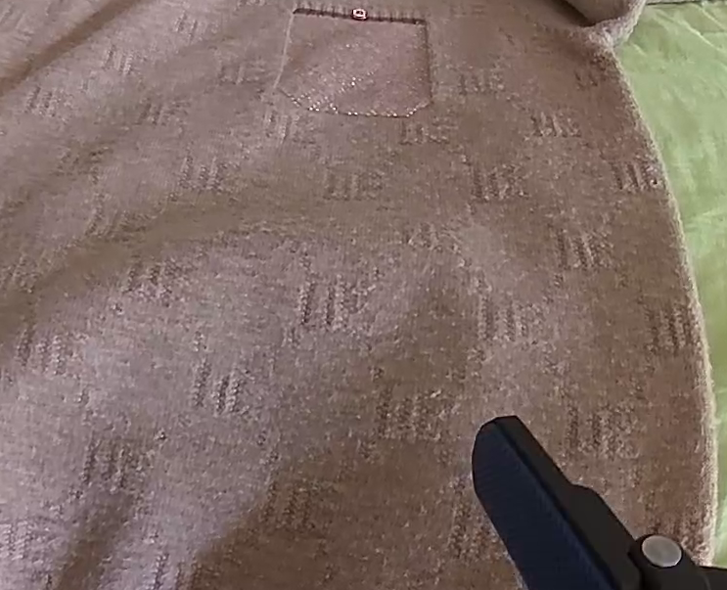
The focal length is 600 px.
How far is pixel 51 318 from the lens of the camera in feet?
0.536

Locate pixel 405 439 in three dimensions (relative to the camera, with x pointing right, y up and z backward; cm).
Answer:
(1.2, -3.9, -16.0)

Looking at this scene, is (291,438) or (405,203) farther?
(405,203)

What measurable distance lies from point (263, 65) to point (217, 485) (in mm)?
197

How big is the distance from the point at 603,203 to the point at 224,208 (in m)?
0.139

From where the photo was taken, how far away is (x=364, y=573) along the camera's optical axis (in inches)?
5.51

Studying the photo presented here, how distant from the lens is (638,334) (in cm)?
18.0

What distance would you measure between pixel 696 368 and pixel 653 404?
21 mm

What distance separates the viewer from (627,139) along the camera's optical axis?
0.756ft

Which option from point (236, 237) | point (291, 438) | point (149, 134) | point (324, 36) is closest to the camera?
point (291, 438)

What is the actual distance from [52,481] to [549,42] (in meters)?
0.295

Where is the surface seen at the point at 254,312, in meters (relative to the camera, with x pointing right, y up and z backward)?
(-0.032, -0.005, -0.177)

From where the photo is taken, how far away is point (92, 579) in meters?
0.137

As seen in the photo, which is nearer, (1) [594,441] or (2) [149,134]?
(1) [594,441]

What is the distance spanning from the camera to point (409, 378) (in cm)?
17.0

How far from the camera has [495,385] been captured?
0.169m

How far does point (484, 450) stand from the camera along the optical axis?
4.19 inches
